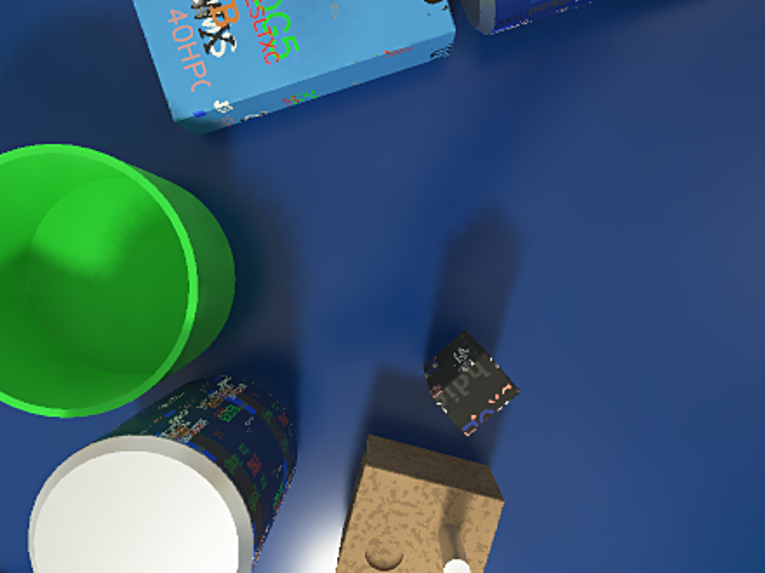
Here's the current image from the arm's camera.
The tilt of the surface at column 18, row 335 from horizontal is 88°.
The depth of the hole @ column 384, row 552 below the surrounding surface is 0.003 metres.
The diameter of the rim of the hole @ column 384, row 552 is 0.016 metres.
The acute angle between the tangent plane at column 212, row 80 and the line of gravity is 90°.
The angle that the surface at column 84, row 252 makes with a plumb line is 90°.
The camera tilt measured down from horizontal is 87°.
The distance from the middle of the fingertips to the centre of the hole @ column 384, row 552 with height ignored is 0.056 metres.
